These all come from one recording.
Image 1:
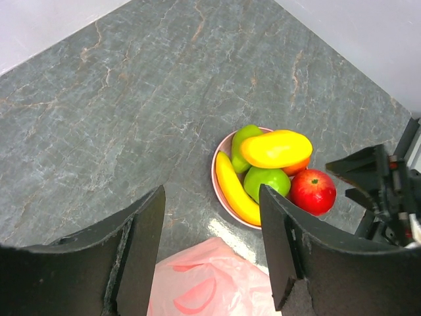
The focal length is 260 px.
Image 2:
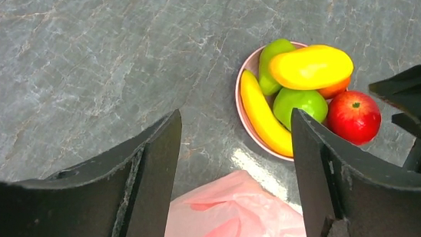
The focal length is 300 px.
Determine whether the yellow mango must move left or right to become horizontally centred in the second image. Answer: Left.
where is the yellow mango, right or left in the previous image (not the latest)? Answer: Right.
